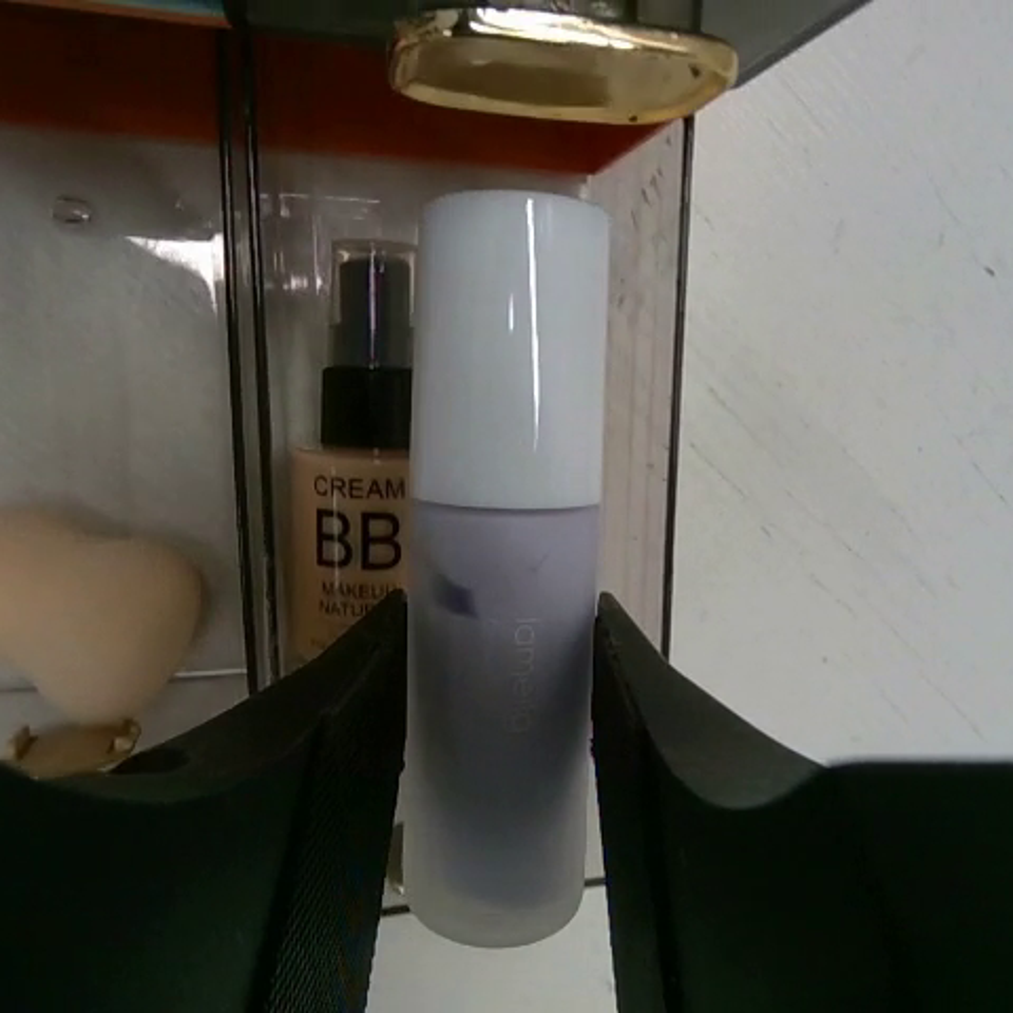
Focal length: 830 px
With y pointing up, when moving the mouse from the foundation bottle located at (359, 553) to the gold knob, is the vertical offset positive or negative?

positive

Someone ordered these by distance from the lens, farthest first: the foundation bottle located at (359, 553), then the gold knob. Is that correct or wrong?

correct

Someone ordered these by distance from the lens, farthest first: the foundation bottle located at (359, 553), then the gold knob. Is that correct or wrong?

correct

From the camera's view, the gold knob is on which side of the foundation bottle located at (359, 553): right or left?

right

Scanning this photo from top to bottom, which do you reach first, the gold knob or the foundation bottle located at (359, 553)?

the gold knob

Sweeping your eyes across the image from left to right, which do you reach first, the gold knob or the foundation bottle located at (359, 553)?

the foundation bottle

